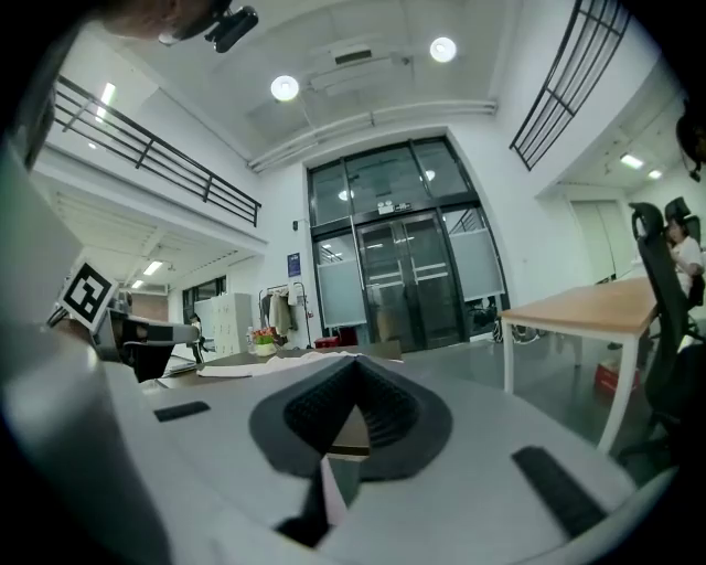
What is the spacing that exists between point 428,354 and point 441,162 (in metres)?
3.926

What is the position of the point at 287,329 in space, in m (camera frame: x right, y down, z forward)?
(-1.145, 0.897, 2.629)

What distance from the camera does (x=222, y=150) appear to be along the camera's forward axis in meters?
2.554

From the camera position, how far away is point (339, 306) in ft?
10.440

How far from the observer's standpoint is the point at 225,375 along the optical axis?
592 millimetres

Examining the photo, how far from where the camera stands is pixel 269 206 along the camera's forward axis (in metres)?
3.543

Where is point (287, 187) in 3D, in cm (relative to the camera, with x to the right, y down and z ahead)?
(-159.8, -210.9, 349.6)

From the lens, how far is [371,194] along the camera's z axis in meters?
3.336

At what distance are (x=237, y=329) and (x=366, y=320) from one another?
2.581 m

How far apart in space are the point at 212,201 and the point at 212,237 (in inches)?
31.86

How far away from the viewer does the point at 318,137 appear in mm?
3140

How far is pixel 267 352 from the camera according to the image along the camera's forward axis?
0.981 metres

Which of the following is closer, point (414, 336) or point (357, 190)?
point (414, 336)

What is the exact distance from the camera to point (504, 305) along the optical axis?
243.2 cm

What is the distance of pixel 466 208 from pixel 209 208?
4.555 metres

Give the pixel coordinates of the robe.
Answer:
(292,360)

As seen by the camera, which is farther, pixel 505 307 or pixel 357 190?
pixel 357 190

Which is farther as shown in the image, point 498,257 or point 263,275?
point 263,275
